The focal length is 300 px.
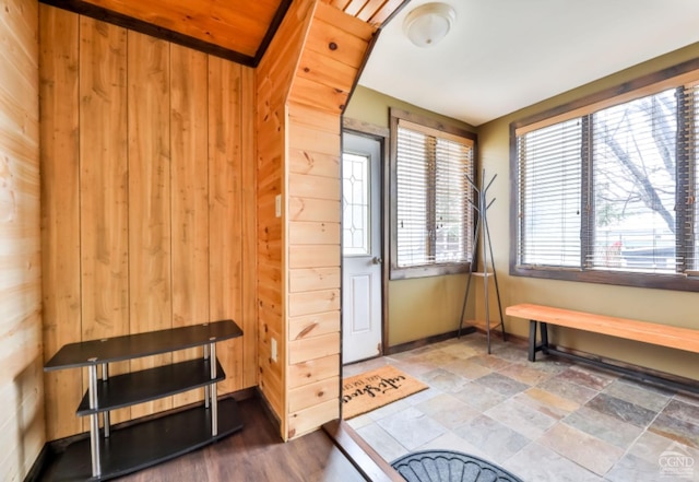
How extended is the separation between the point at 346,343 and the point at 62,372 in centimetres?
193

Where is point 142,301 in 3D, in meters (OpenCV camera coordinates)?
(-1.19, 0.35, 1.74)

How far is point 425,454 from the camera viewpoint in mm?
1621

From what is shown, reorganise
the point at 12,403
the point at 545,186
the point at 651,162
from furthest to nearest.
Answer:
the point at 545,186, the point at 651,162, the point at 12,403

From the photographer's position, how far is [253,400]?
2.04 m

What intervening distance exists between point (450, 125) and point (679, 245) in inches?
89.7

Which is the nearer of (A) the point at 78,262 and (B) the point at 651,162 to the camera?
(A) the point at 78,262

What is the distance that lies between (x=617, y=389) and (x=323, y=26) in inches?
125

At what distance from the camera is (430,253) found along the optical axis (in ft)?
11.1

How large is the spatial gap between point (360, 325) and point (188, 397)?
59.1 inches

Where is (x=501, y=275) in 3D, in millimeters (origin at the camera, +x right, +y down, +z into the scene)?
(1770, 406, 3506)

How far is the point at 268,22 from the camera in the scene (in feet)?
5.76

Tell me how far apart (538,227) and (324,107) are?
2674mm

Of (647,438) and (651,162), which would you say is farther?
(651,162)

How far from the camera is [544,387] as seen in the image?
2336 mm

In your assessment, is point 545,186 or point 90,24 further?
point 545,186

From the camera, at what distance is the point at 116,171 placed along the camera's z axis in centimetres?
167

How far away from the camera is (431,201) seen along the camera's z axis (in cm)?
336

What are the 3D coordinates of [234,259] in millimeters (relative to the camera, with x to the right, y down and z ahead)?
(-770, 124, 2016)

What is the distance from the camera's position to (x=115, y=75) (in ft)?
5.47

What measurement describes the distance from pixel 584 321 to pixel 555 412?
0.91 meters

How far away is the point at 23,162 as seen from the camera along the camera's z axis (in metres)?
1.33

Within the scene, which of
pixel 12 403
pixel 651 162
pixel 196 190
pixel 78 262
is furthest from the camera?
pixel 651 162
